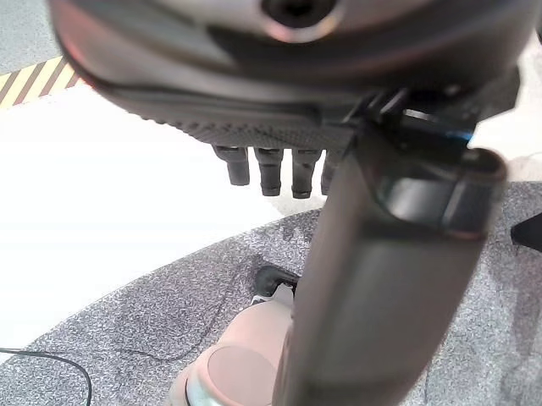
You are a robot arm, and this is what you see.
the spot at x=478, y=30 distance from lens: 4.7 cm
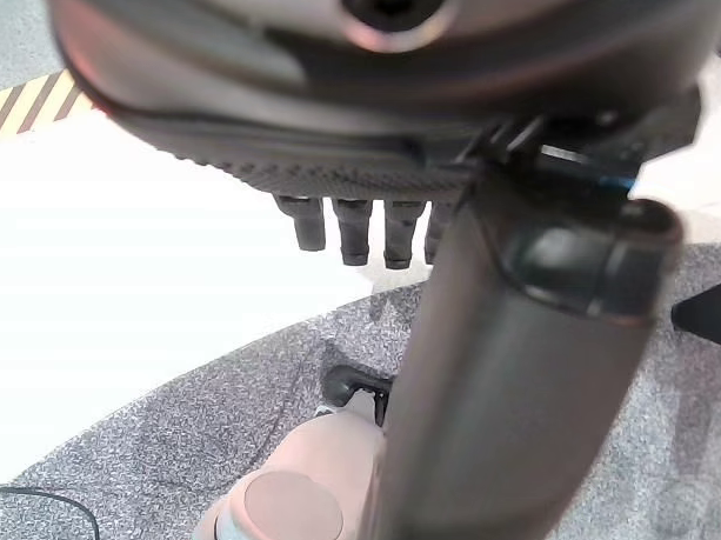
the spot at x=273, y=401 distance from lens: 52.1 cm
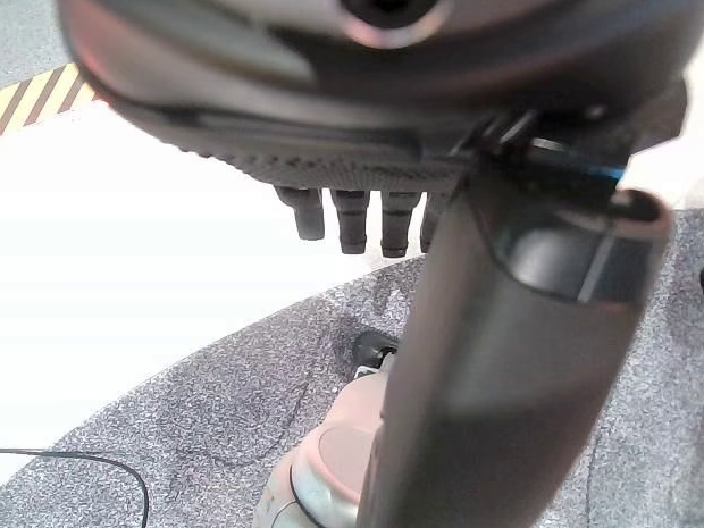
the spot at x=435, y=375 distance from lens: 6.7 cm
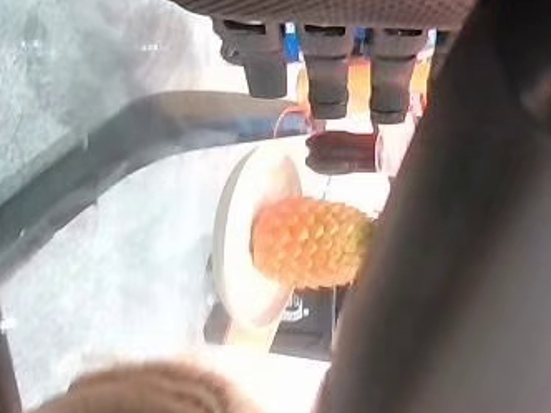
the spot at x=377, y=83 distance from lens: 15.3 cm
